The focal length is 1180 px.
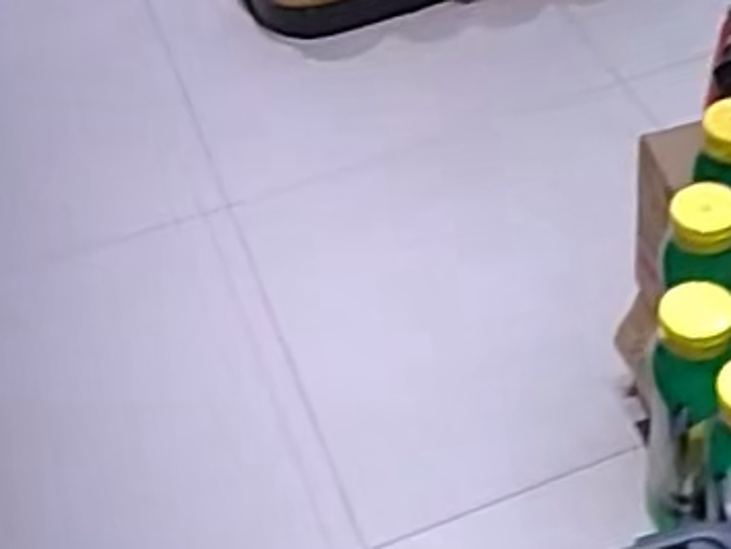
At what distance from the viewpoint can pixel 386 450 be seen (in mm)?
2313

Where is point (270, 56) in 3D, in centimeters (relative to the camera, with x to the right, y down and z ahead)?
(-21.7, -51.0, 287.8)

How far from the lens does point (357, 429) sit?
233.4cm

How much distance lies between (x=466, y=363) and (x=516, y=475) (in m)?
0.24

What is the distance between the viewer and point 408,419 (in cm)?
228.1

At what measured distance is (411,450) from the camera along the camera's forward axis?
229.4 centimetres

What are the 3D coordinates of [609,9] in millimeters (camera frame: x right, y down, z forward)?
(593, -642, 2845)

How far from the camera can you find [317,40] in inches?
109.65

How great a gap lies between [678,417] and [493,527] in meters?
0.97

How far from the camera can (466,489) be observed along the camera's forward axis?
224.8 centimetres

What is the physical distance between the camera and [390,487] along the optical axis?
2.33 metres

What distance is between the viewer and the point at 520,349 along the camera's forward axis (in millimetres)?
2194

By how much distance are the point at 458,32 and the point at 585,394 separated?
106.1 cm

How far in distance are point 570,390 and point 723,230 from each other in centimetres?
118.8

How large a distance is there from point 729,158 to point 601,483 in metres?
0.88

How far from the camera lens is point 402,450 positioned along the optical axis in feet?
7.55

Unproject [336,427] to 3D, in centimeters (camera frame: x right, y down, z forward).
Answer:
(-5.5, 30.6, 236.3)
